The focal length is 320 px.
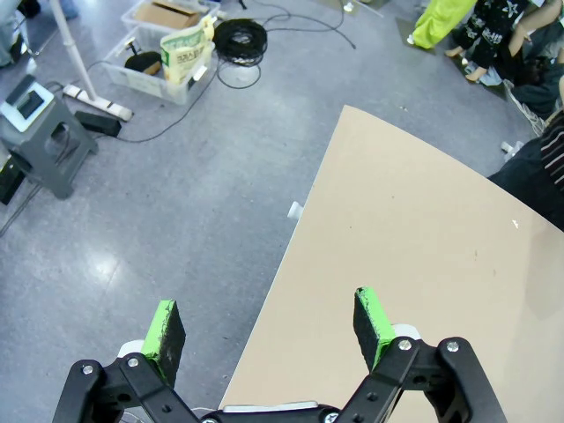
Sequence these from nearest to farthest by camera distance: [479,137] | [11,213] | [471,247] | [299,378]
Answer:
[299,378]
[471,247]
[11,213]
[479,137]

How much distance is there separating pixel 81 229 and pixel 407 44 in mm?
2621

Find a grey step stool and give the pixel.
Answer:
[48,145]

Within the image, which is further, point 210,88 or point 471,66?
point 471,66

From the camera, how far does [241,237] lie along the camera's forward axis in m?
1.46

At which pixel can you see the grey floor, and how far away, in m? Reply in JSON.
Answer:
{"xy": [177, 203], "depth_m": 1.466}

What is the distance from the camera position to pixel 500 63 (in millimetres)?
2044

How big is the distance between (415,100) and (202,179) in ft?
4.91

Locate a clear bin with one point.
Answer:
(145, 81)

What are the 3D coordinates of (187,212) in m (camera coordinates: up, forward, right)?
(0.067, 1.456, -0.480)

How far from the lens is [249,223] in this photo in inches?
58.34

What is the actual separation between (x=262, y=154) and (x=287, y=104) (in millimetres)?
379

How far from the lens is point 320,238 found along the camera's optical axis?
46.3cm

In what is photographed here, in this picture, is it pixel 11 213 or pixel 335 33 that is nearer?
pixel 11 213

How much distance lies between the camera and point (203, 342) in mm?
1285

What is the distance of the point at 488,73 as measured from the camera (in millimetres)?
2171

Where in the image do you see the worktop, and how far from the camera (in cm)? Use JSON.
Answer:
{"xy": [414, 256], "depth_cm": 48.1}

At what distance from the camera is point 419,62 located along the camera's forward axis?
2.11 meters

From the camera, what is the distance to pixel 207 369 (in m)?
1.25

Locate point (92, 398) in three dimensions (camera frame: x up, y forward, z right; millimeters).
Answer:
(-51, 72, -58)

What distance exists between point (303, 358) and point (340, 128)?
38.0cm
